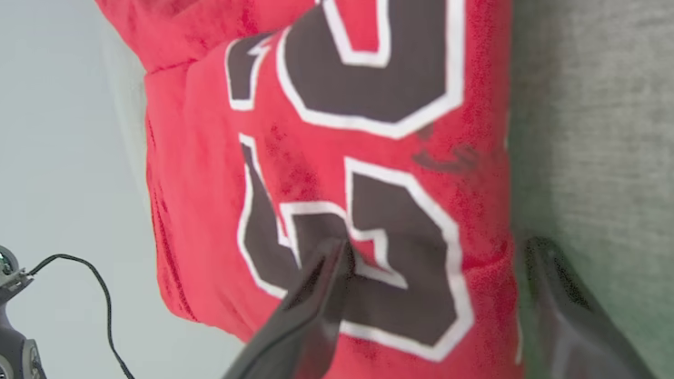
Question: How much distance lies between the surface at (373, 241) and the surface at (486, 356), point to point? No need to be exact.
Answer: 35 millimetres

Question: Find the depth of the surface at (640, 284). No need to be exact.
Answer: 78 millimetres

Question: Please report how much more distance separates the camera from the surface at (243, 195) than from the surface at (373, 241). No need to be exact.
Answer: 54 millimetres

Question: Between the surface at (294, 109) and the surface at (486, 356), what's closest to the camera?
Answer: the surface at (486, 356)

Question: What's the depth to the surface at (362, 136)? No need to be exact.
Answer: 97 millimetres

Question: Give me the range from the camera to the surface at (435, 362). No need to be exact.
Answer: 93 millimetres

